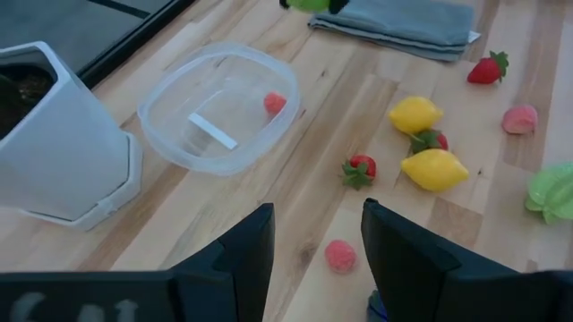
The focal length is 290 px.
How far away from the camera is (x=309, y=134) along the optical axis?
360 mm

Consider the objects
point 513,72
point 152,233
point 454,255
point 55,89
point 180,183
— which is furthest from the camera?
point 513,72

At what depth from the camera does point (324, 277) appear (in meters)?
0.273

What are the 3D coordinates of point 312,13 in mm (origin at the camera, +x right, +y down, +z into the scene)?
(40, -255, 488)

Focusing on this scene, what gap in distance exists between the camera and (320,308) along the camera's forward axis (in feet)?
0.851

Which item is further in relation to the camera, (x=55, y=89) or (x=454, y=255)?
(x=55, y=89)

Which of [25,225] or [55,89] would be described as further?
[25,225]

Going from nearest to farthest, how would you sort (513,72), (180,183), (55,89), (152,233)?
(55,89), (152,233), (180,183), (513,72)

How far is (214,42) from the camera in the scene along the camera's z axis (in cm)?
46.8

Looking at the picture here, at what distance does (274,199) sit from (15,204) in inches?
9.33

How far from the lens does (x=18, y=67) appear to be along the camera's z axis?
263mm

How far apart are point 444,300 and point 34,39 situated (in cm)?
285.9

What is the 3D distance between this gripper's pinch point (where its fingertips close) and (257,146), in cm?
20.1

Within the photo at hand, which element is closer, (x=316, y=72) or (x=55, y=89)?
(x=55, y=89)

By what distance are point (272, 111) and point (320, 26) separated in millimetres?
197

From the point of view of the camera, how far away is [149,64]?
452 millimetres

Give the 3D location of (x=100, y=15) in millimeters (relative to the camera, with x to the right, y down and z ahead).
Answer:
(-1410, -1111, 2142)

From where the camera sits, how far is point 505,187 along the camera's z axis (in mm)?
306

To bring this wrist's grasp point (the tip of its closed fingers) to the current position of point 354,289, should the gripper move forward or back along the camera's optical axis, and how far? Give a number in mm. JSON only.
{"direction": "forward", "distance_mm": 156}

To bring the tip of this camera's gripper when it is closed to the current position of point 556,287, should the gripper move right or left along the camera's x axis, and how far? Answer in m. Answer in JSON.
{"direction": "right", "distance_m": 0.023}

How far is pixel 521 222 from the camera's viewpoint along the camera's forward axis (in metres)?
0.285

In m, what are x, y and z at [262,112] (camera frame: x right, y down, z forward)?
(-0.035, -0.068, 0.378)

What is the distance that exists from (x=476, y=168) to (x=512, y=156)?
4.5 cm

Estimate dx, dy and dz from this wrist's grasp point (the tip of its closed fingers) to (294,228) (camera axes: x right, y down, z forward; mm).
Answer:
(-5, 47, 190)

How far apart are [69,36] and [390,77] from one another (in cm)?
248.7

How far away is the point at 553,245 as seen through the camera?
272 millimetres

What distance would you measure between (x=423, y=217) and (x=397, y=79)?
201 millimetres
